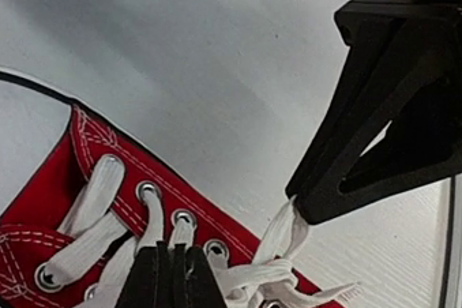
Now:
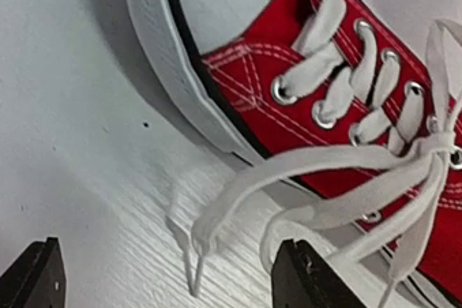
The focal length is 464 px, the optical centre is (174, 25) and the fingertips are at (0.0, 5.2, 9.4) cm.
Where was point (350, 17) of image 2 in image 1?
[131, 181]
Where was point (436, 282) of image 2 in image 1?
out of view
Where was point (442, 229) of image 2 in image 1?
out of view
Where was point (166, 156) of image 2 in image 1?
out of view
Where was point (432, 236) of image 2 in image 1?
out of view
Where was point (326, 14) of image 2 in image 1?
[99, 185]
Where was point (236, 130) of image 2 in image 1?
out of view
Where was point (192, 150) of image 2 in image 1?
out of view
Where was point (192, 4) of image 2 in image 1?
out of view
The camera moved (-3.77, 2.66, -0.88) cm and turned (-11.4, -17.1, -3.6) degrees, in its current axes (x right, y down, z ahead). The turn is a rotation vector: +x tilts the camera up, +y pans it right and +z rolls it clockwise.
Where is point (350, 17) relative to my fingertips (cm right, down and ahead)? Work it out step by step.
Match in image 1: (131, 181)
Lens distortion: too large to triangulate
Depth by eye: about 16.9 cm
Right of the camera: about 6.7 cm
Down from the camera: about -0.3 cm
Offset = (right, down, depth) - fingertips = (6.7, -0.3, 16.9) - (0.0, 5.2, 9.4) = (6.7, -5.5, 7.5) cm
Between the fingers? no
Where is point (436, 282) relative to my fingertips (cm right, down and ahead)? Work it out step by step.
Match in image 1: out of view, so can't triangulate
Depth by eye: about 15.6 cm
Right of the camera: about 11.2 cm
Down from the camera: about 11.0 cm
Offset = (right, down, depth) - fingertips = (11.2, 11.0, 15.6) - (0.0, 5.2, 9.4) = (11.2, 5.8, 6.2) cm
Between the fingers? no
